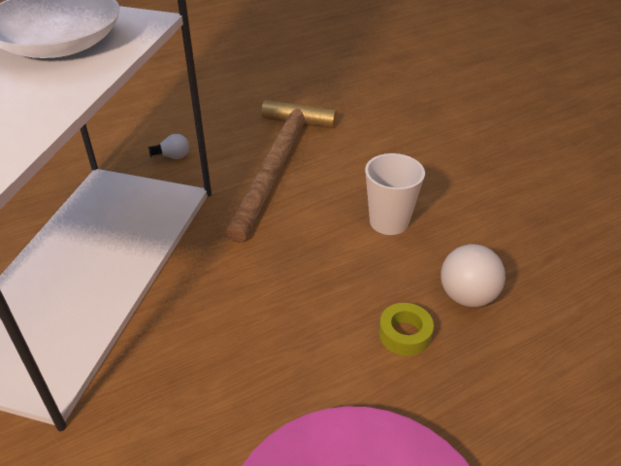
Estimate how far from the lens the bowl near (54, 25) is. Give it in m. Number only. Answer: 0.635
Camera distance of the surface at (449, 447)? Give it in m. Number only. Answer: 0.543
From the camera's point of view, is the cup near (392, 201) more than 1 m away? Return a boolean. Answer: False
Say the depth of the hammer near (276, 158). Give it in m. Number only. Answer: 0.848
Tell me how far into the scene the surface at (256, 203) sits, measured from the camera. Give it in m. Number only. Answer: 0.783
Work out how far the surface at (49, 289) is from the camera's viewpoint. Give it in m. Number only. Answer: 0.693
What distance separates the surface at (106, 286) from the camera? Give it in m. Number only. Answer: 0.696
